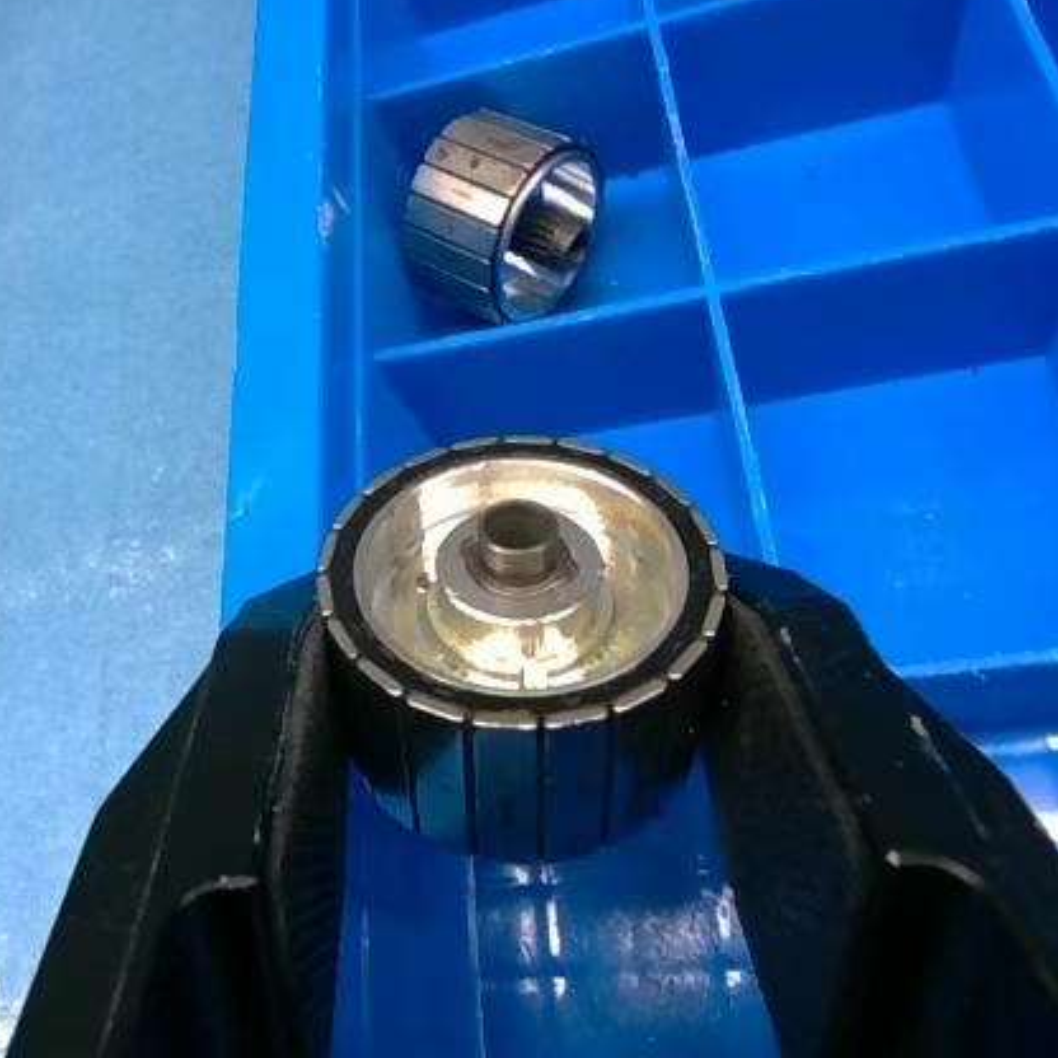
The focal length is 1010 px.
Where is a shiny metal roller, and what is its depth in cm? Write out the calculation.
Position in the image: (502, 207)
Opposite edges: (469, 308), (530, 125)
Apparent size = sqrt((530 - 469)**2 + (308 - 125)**2) = 193 px
Actual size ~ 3.2 cm
Depth = focal length * actual size / apparent size = 1010 * 3.2 / 193 = 16.7 cm
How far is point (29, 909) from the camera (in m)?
0.167
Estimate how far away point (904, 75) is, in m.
0.176
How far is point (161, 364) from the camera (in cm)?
21.6
